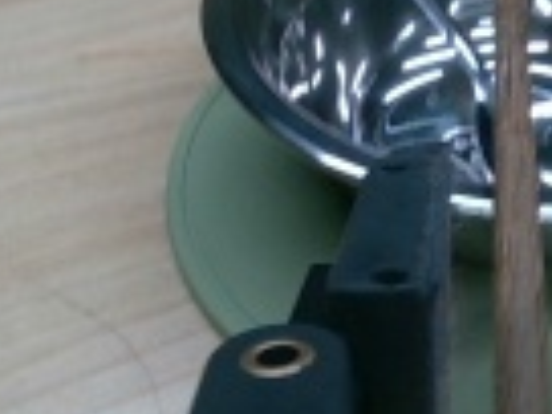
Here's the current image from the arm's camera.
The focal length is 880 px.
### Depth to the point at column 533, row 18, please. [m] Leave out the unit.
0.226

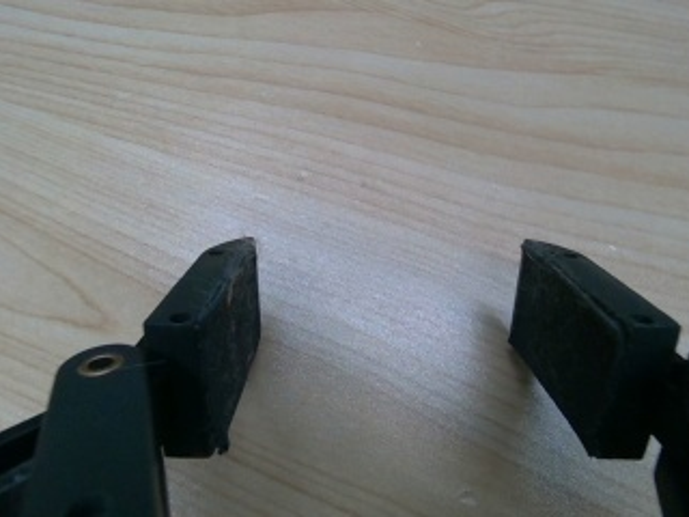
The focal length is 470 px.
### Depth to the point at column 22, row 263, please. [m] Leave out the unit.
0.115

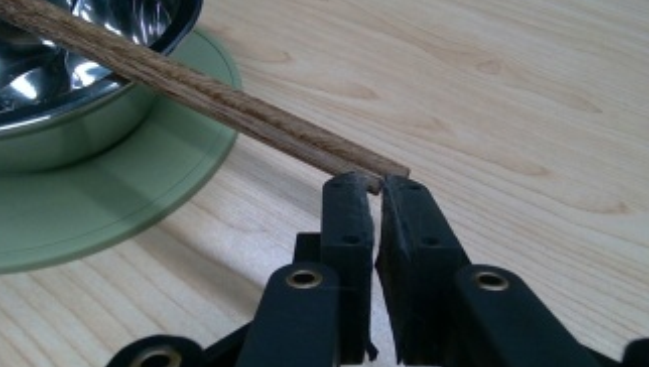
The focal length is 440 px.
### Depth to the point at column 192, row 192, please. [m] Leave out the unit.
0.168

